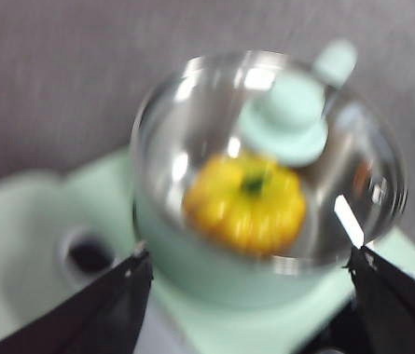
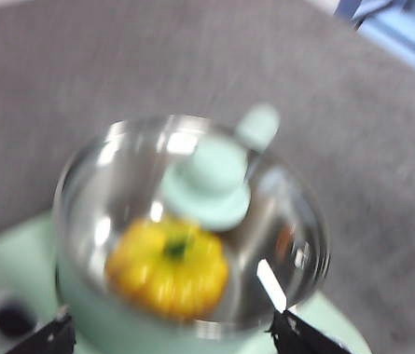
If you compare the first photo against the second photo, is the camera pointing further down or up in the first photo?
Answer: down
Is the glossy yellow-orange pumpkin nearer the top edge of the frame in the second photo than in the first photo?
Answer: no
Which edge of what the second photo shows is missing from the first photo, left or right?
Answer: right
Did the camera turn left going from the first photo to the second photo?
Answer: no
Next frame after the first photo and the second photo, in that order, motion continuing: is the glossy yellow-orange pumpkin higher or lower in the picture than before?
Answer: lower
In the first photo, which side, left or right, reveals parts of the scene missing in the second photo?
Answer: left
